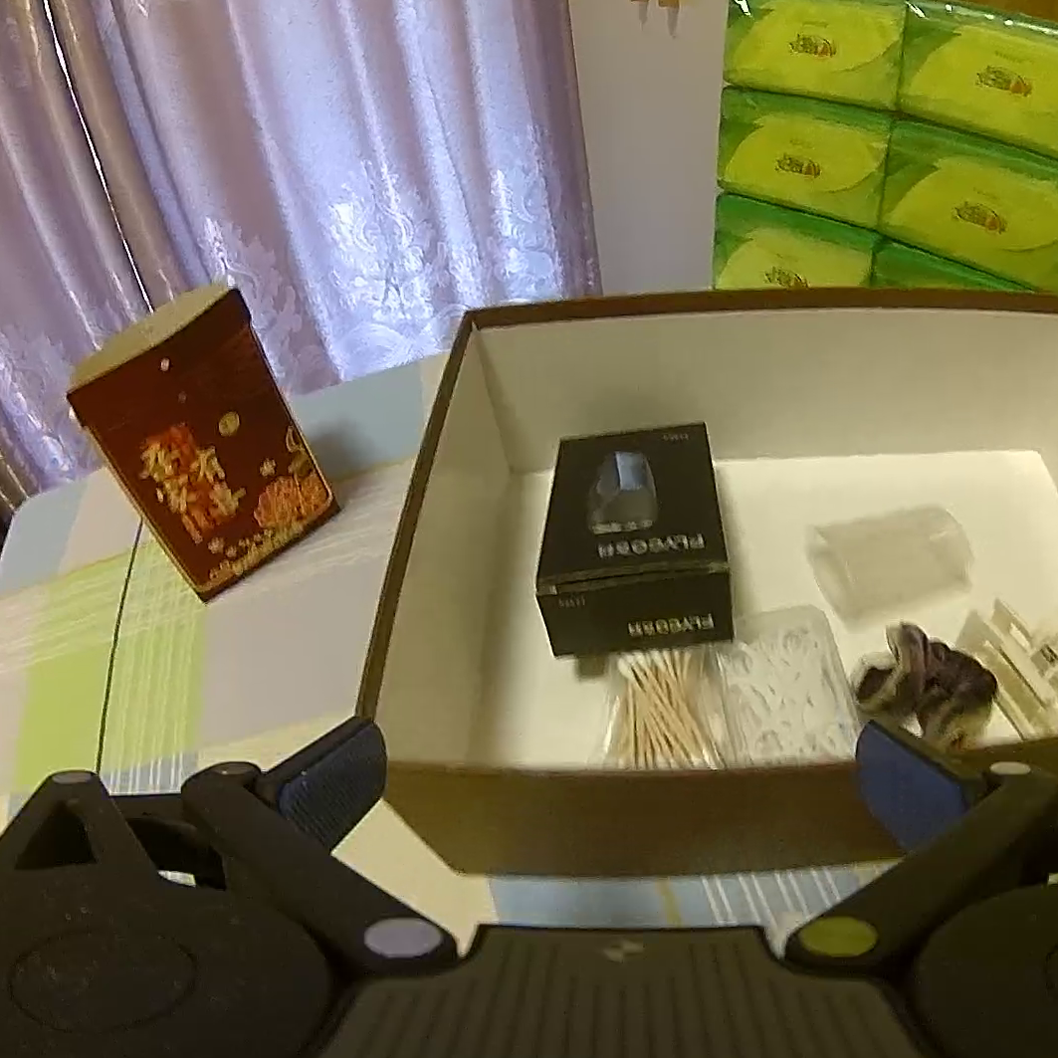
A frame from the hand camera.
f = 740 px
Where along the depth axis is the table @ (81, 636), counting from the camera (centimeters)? 38.1 cm
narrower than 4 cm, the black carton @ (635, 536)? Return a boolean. false
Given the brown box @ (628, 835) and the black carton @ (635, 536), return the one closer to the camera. the brown box
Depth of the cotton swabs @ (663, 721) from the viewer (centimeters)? 30.4 cm
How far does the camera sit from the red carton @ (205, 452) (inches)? 13.0 in
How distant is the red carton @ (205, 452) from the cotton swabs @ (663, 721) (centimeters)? 26.1 cm
